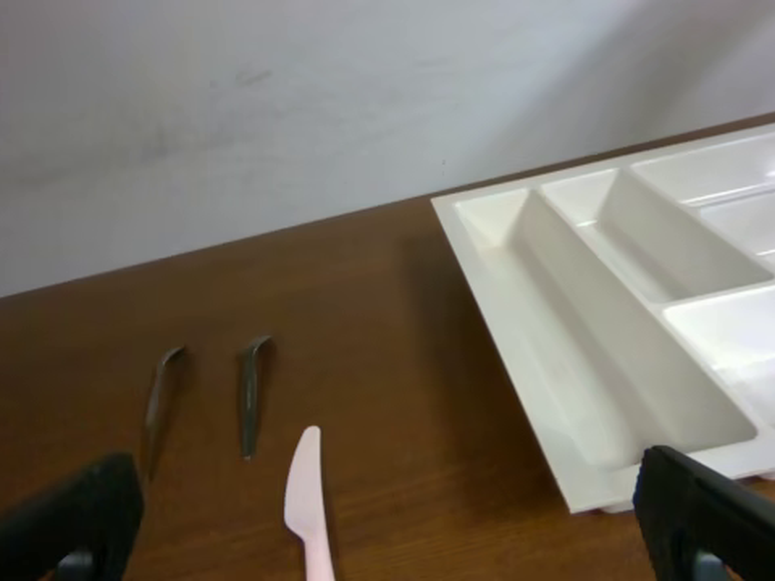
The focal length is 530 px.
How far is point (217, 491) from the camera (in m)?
0.312
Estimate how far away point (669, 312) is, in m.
0.299
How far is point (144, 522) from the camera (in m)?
0.303
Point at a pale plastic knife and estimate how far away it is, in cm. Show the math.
Position in the image: (302, 507)
Endpoints: (285, 507), (323, 503)
Size in pixels = √((323 − 285)² + (507 − 503)²) = 38 px
True size ≈ 2.2 cm
Depth = focal length × true size / size in pixels = 530 × 2.2 / 38 = 30.7 cm
